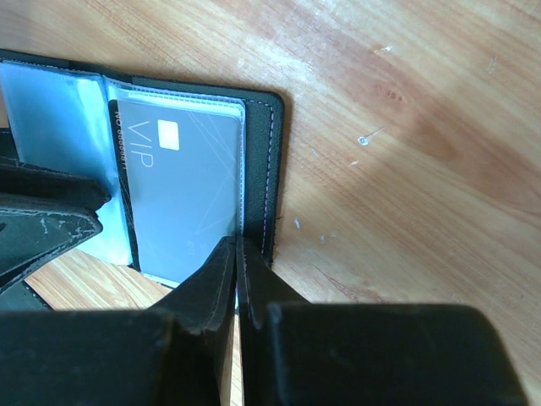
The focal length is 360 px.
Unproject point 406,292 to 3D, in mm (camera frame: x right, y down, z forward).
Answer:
(47, 31, 132)

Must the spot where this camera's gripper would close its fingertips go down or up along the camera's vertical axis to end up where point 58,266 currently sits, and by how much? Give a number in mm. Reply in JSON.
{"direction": "down", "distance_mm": 26}

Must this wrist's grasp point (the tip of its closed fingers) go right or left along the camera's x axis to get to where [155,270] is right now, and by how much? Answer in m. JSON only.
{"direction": "left", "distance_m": 0.037}

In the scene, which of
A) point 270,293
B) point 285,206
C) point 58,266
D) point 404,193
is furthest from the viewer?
point 58,266

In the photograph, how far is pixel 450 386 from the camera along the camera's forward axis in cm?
3.0

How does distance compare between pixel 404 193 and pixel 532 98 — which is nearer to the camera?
pixel 532 98

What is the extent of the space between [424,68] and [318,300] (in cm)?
9.3

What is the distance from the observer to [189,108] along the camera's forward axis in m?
0.127

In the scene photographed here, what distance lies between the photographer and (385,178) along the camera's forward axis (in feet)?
0.384

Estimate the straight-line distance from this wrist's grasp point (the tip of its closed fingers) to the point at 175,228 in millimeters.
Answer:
25

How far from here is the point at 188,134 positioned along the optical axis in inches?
5.20

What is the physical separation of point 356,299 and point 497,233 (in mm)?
53

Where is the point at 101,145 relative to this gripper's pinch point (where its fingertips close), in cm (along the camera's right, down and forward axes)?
(-5.4, -4.2, 0.3)

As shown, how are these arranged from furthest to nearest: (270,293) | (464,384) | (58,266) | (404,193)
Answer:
(58,266), (404,193), (270,293), (464,384)

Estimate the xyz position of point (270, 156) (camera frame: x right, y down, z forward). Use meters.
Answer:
(0.000, -0.016, 0.126)

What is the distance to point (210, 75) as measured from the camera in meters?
0.127

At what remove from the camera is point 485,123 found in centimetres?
10.0

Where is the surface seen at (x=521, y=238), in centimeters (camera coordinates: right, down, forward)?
(7.1, 1.0, 10.9)

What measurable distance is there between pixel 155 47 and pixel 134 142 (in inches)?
1.48

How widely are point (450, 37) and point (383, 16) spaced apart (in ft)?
0.058

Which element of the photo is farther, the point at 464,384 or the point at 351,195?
the point at 351,195

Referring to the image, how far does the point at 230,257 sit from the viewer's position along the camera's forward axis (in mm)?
114

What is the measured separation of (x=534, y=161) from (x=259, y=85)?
0.080 meters

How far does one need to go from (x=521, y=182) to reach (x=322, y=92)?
0.195 ft

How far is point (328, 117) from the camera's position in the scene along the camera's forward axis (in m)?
0.116

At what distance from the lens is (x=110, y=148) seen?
0.493 feet

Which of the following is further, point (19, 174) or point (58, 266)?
point (58, 266)
